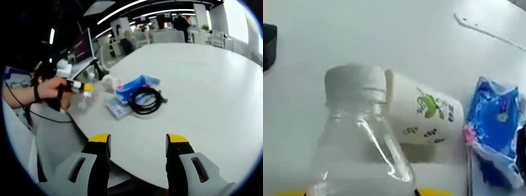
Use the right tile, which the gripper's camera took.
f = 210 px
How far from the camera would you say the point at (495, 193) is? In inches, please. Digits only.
7.9
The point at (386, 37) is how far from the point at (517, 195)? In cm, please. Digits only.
30.8
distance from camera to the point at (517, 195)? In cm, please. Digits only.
20.7
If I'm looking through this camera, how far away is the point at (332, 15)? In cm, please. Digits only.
33.7
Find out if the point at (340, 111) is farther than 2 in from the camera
yes
